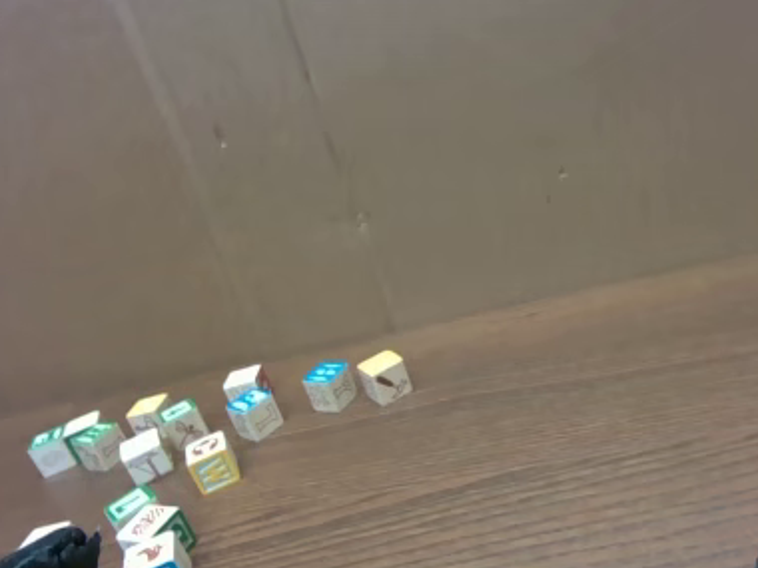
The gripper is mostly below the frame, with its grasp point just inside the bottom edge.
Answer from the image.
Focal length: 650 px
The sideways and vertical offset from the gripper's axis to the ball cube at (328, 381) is 98 mm left and 187 mm down.
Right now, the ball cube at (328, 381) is 442 mm from the gripper tips.
